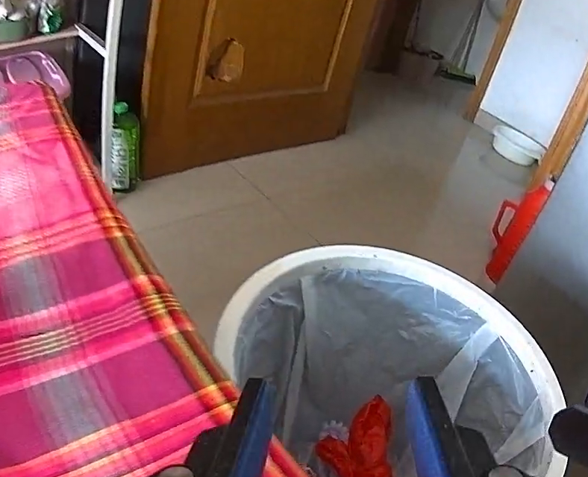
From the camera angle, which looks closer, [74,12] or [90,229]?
[90,229]

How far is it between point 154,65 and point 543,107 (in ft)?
6.299

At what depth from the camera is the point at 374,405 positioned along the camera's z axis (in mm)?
359

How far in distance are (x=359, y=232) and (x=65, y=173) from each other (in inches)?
40.14

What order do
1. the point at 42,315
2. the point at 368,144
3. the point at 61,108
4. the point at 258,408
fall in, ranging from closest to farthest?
the point at 258,408
the point at 42,315
the point at 61,108
the point at 368,144

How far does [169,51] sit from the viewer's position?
1.038m

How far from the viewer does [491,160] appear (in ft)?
6.577

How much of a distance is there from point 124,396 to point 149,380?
0.046 ft

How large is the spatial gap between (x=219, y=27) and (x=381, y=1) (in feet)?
2.106

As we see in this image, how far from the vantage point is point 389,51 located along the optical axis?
2.729 meters

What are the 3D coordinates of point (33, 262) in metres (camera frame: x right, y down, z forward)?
(-0.140, 0.010, 0.218)

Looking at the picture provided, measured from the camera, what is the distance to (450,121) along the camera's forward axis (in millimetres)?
2316

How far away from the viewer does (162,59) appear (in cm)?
104.2

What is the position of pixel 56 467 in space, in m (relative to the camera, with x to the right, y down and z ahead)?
(-0.091, 0.083, 0.139)

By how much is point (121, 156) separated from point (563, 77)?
2.040 metres

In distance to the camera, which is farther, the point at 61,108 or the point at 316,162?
the point at 316,162

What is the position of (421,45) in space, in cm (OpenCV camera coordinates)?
(87.8, -138.8, 297.7)

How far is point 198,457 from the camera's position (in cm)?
8.4

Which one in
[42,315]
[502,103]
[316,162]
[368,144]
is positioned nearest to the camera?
[42,315]

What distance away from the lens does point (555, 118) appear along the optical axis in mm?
2011

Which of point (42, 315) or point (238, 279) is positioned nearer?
point (42, 315)

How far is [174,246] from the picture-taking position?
1.042 metres

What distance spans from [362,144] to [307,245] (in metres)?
0.748
